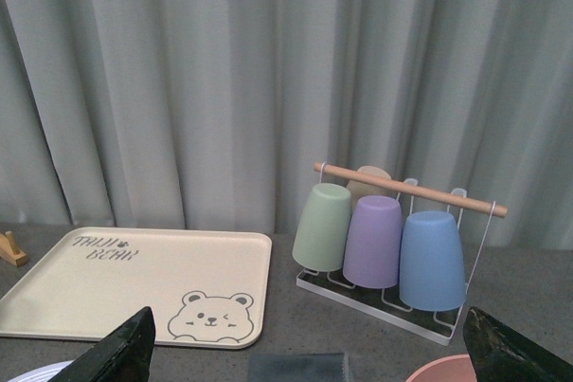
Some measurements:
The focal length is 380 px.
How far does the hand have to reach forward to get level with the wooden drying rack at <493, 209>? That'd be 31.4 cm.
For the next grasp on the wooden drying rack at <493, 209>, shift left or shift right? Hmm, right.
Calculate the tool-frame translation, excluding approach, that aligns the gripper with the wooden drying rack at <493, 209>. Move the gripper 25.0 cm to the right and 12.4 cm down.
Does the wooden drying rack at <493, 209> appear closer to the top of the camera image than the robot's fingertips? Yes.
